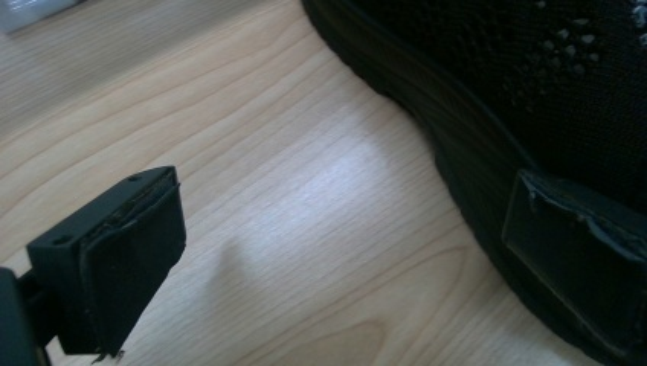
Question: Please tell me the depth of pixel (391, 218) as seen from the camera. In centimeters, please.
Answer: 13 centimeters.

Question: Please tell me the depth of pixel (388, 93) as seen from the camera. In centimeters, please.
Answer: 15 centimeters.

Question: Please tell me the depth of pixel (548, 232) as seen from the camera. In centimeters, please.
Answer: 7 centimeters.

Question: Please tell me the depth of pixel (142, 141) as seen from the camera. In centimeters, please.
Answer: 14 centimeters.

